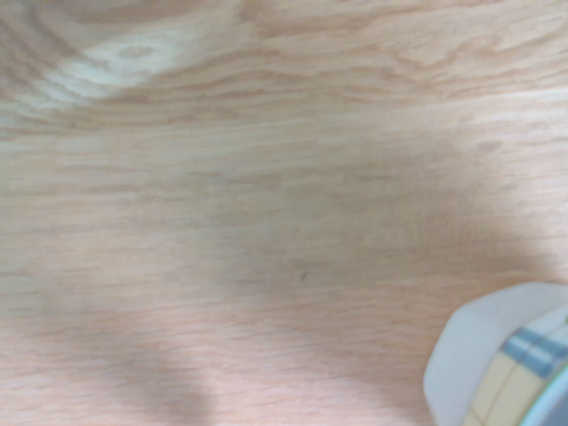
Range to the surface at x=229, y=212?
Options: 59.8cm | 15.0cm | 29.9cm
15.0cm
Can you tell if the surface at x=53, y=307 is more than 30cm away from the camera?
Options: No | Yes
No
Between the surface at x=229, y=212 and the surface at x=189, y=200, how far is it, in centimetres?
1.2cm
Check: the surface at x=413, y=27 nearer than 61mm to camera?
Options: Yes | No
No
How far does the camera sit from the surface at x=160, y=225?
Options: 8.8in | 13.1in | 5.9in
5.9in
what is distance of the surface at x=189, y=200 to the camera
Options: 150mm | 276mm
150mm
